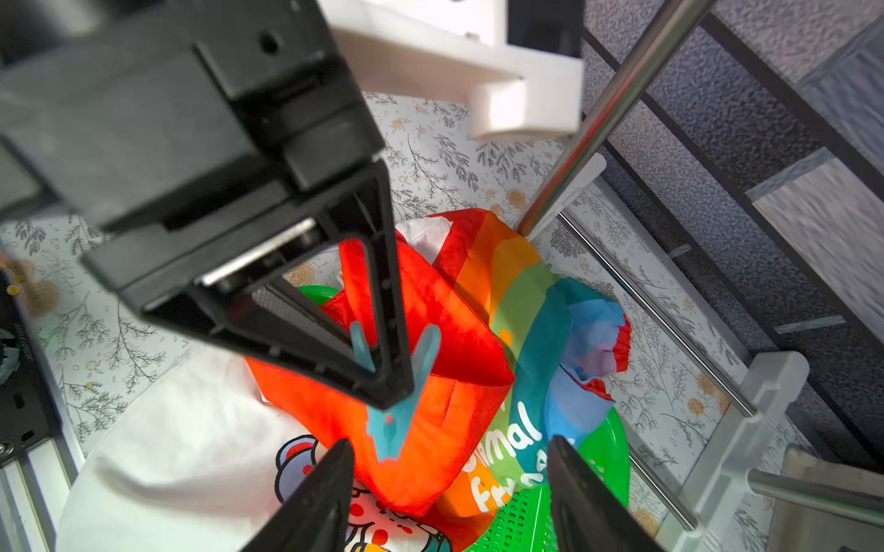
<question>How do I reposition the tool tip sideways and up or down so it's aimed at the green tray at (523,531)?</question>
<answer>Right 8.2 cm, then down 29.3 cm</answer>
<question>The teal clothespin is on the left or the right of the end effector?</question>
<answer>Left</answer>
<question>how far ahead of the gripper tips is the teal clothespin along its axis</question>
<answer>2.5 cm</answer>
